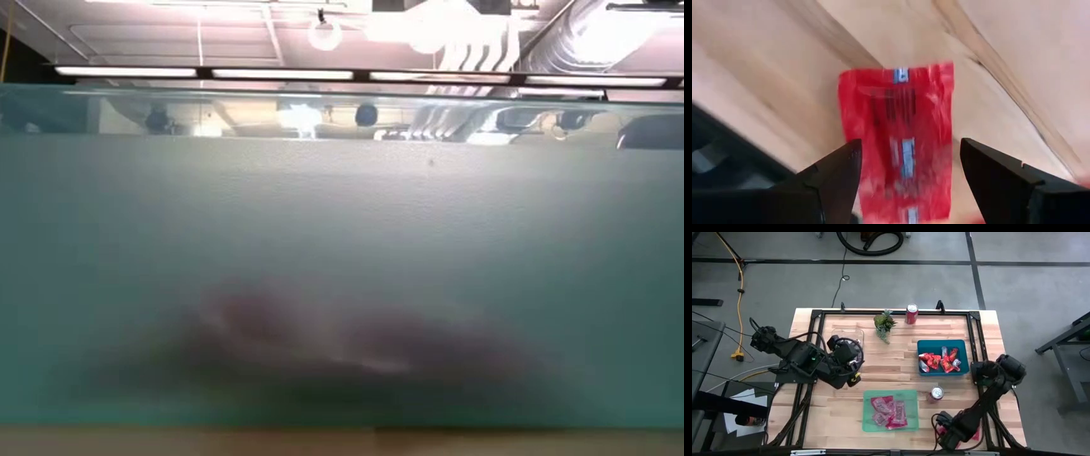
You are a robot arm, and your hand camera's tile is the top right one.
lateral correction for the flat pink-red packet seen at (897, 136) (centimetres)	1 to the left
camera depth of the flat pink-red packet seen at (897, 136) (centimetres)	11
